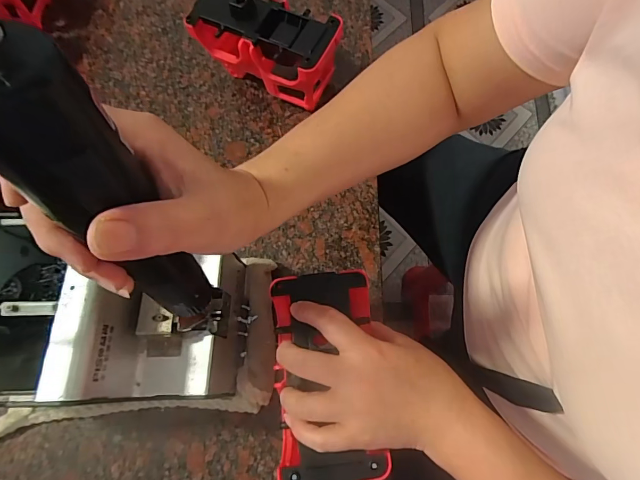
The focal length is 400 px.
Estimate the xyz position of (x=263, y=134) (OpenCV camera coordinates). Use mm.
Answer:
(-64, -125, 484)

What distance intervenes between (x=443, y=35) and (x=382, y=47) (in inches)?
49.10

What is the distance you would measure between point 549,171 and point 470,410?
6.72 inches

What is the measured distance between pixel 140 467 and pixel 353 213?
31.1 centimetres

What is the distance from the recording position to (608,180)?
191 mm

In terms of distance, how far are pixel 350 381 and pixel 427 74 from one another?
0.750 feet

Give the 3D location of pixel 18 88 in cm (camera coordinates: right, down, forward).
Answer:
(-8.2, -4.2, 12.0)

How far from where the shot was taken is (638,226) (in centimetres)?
17.5

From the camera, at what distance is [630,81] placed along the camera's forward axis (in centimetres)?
17.7

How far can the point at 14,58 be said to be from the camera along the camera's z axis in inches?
4.73

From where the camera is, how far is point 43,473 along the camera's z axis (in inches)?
15.15

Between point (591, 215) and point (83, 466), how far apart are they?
1.489 ft

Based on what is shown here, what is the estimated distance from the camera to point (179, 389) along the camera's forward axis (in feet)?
1.029

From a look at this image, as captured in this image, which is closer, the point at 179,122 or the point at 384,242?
the point at 179,122

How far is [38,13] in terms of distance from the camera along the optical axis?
55.5cm

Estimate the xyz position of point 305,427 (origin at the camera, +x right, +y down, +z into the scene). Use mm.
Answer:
(-8, 129, 276)

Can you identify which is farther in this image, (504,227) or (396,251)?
(396,251)

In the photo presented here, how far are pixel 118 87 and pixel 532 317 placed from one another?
0.537 metres

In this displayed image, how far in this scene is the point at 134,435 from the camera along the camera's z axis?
38.8 cm

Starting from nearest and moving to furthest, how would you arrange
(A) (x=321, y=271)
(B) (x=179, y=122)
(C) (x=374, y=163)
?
(C) (x=374, y=163) < (A) (x=321, y=271) < (B) (x=179, y=122)

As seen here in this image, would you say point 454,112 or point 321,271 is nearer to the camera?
point 454,112

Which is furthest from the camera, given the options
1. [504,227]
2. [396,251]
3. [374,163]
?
[396,251]

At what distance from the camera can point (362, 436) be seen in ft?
0.875
